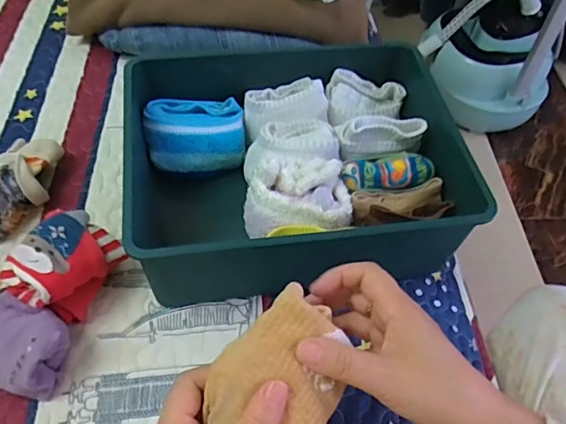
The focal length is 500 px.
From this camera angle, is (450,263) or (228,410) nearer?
(228,410)

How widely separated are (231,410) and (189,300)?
0.590 ft

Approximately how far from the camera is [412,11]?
148.7cm

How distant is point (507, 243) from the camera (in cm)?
105.1

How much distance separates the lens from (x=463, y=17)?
3.736 ft

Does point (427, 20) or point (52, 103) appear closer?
point (52, 103)

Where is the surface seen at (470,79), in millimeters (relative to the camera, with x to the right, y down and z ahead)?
(438, -310, 1167)

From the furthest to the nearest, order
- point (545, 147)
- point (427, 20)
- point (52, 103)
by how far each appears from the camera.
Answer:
point (427, 20)
point (545, 147)
point (52, 103)

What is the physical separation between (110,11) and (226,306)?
1.339 ft

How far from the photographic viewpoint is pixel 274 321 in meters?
0.305

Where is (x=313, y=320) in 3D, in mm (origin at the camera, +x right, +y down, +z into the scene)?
(19, 66, 303)

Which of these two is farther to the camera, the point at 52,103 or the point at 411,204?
the point at 52,103

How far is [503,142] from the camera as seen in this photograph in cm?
126.1

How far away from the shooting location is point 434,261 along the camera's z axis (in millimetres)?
489

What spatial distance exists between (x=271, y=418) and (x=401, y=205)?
257 mm

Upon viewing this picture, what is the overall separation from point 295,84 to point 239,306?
0.809ft

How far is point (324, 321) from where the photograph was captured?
306 mm

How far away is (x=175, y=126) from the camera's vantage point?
20.06 inches

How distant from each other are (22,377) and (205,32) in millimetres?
450

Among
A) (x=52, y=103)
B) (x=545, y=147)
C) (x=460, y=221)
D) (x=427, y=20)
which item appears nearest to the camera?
(x=460, y=221)

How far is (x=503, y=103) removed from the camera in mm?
1187

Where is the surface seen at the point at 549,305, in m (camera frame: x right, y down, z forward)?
(0.261, 0.091, 0.490)

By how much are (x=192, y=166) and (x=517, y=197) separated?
880 mm
